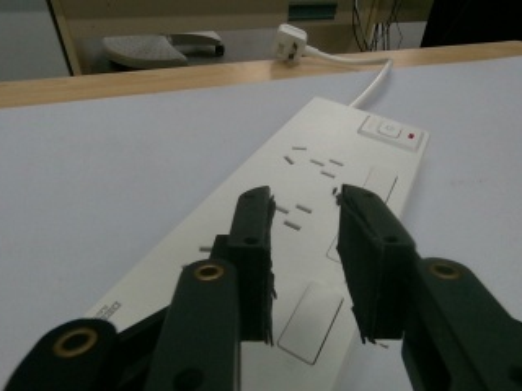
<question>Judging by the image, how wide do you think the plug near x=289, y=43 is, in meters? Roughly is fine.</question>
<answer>The plug near x=289, y=43: about 0.03 m.</answer>
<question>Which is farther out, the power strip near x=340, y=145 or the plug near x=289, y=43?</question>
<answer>The farther one is the plug.</answer>
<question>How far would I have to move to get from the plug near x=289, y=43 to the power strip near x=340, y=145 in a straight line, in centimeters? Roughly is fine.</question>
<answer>The distance is about 23 cm.</answer>
